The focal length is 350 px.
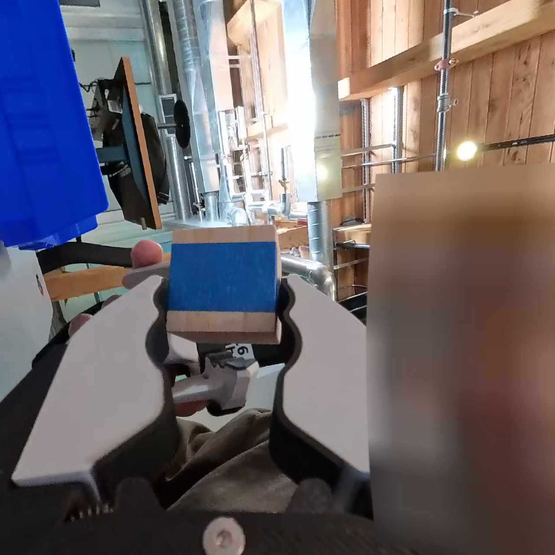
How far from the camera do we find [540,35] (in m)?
2.36

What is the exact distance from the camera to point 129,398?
0.07 m

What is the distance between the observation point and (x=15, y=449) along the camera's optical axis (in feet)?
0.19

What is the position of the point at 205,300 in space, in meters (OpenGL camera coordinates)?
(-0.027, -0.009, -0.120)

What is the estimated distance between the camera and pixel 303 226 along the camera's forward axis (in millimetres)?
3680

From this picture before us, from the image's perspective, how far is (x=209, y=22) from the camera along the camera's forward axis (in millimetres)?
4461

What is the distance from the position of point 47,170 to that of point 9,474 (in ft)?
0.79

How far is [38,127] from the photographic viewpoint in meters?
0.23

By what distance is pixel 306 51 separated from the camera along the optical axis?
2.73 m

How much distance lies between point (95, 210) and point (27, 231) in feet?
0.16

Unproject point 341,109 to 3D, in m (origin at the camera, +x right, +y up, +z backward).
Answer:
(0.544, 1.545, -3.532)

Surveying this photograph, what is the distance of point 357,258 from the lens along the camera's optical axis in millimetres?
3857

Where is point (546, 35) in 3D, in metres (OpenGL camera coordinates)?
(1.473, 1.343, -2.339)

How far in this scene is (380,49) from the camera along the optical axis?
3.25 m
